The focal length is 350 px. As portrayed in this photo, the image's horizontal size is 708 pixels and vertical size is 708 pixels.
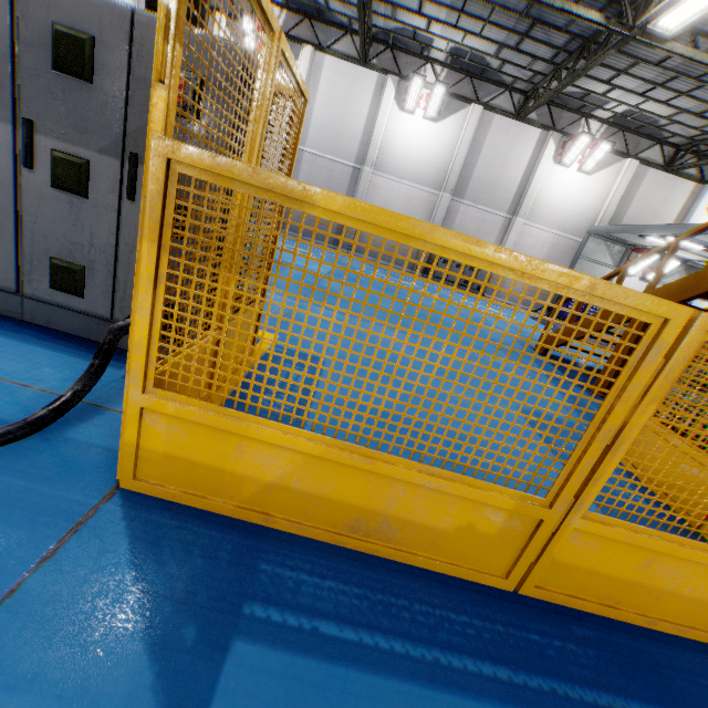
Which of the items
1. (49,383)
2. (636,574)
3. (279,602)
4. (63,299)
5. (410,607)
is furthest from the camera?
(63,299)

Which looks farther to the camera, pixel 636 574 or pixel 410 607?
pixel 636 574

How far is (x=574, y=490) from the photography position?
1.55 meters

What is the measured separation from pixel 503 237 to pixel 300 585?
19.8 m

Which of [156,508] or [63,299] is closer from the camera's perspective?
[156,508]

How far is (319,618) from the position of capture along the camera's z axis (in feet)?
4.53

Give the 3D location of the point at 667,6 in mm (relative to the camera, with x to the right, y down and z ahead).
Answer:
(7212, -8001, 8141)

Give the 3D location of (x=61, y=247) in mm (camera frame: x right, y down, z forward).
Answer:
(-2102, -767, 2543)

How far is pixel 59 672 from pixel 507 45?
1882 centimetres

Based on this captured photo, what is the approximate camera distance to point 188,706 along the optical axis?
1.05m

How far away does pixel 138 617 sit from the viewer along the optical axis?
1.21 meters

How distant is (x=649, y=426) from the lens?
11.4 feet

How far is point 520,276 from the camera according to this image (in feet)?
4.22

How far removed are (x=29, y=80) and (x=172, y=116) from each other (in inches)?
76.4

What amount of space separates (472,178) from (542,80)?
435cm

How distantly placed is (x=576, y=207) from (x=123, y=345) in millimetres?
20992

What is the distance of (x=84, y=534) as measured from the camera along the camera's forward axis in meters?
1.41

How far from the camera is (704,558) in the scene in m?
1.65

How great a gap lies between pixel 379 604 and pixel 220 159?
72.1 inches

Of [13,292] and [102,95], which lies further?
[13,292]

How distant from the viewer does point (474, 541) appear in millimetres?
1702

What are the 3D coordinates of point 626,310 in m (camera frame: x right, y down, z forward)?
(1.01, -0.16, 1.31)

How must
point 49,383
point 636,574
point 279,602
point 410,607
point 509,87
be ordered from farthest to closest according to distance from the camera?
point 509,87
point 49,383
point 636,574
point 410,607
point 279,602
